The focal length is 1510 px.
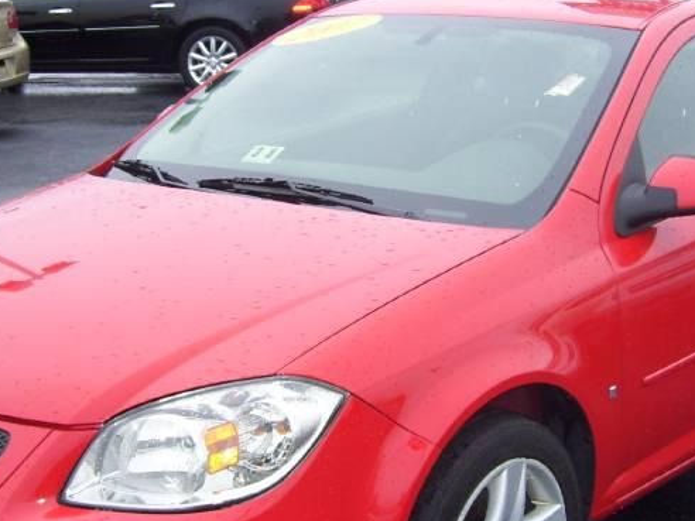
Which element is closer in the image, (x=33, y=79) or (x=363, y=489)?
(x=363, y=489)

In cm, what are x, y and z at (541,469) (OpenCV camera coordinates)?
(44, 47, 342)

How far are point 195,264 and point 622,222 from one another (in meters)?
1.07

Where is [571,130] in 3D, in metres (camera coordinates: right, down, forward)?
(0.58, -0.34, 3.92)

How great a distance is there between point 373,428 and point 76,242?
1.06 metres

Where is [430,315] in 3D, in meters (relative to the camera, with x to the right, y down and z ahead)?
(0.18, 0.12, 3.21)

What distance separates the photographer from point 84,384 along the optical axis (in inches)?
118

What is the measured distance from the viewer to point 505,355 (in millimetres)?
3282

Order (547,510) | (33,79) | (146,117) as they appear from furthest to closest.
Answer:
(33,79)
(146,117)
(547,510)

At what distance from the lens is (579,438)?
363cm

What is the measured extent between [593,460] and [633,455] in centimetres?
21

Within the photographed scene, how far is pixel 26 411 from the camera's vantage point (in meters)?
2.96

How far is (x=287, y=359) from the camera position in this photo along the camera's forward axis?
118 inches

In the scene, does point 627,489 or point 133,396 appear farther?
point 627,489

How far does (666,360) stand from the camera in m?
3.84

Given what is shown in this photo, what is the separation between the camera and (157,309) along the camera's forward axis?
3.22m

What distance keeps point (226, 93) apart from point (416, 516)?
6.44ft

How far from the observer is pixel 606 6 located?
4.48 meters

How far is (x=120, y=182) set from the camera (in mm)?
4233

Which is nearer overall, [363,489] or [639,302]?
[363,489]

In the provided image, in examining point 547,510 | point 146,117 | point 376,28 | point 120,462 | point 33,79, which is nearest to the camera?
point 120,462

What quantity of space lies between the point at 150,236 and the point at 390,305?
0.76m

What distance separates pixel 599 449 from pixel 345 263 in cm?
80
